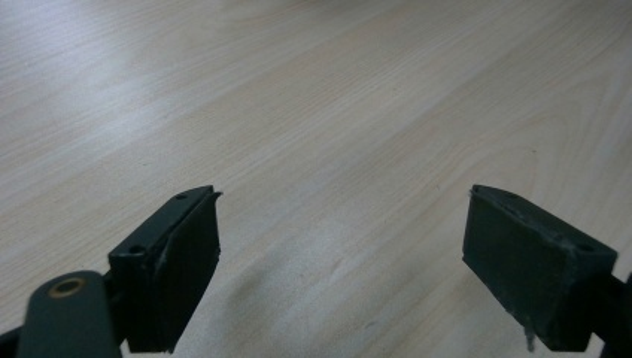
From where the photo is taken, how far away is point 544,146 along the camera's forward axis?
14.4 centimetres

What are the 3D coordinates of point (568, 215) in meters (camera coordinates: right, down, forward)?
(0.099, 0.014, 0.124)

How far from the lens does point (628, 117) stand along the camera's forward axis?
15.4 cm

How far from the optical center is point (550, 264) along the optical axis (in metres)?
0.064

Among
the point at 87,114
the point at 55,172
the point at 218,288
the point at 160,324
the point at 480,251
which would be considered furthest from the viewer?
the point at 87,114

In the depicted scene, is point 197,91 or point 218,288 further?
point 197,91

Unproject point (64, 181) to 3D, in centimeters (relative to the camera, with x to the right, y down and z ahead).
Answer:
(-11.0, 0.1, 14.1)

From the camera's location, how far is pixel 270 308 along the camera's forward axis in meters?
0.107

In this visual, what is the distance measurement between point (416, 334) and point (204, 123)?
5.09 inches

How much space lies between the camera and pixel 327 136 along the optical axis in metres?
0.152

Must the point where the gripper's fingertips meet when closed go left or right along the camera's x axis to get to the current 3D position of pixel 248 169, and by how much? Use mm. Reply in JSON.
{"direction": "left", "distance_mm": 40}

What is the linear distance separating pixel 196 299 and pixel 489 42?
0.681ft

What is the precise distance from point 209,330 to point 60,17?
9.68 inches

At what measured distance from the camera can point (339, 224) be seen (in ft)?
0.410

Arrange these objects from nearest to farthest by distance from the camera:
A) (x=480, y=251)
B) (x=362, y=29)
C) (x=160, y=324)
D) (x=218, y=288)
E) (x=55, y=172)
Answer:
(x=160, y=324), (x=480, y=251), (x=218, y=288), (x=55, y=172), (x=362, y=29)

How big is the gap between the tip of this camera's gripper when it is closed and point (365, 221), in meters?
0.019

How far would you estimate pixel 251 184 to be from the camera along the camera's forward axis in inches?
5.40

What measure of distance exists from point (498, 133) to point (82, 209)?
0.186m

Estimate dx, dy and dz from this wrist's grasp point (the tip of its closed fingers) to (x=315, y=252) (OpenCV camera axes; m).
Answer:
(-0.010, 0.021, 0.006)

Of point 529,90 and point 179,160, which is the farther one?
point 529,90

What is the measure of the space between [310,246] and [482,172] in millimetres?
80

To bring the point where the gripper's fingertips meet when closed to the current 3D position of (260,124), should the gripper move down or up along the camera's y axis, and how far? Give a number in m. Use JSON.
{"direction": "up", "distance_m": 0.033}

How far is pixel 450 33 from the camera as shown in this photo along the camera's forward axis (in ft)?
0.649

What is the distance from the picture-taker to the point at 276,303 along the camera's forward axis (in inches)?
4.26

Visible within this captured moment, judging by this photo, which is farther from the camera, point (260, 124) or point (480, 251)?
point (260, 124)

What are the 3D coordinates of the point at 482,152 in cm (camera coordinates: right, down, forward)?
(7.5, -1.1, 14.3)

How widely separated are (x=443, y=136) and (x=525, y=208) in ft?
0.255
